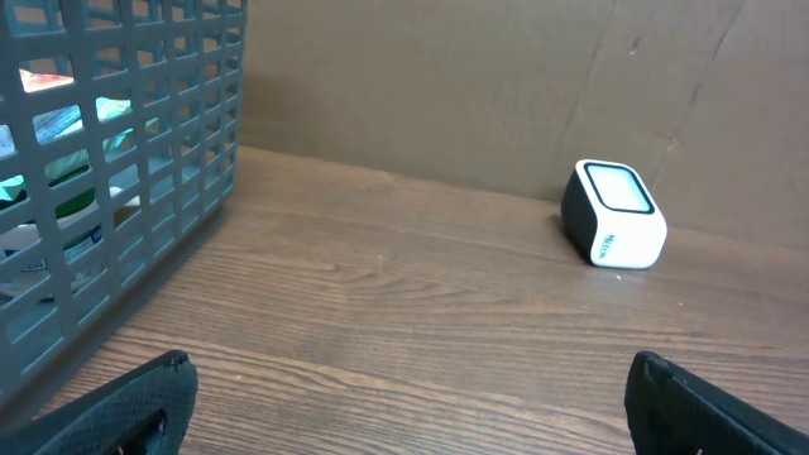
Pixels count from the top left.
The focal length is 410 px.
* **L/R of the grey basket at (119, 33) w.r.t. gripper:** Left
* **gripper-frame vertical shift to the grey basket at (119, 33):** Up 7.1 cm
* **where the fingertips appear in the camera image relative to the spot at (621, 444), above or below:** Above
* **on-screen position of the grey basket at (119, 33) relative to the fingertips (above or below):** Above
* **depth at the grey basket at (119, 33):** 21.0 cm
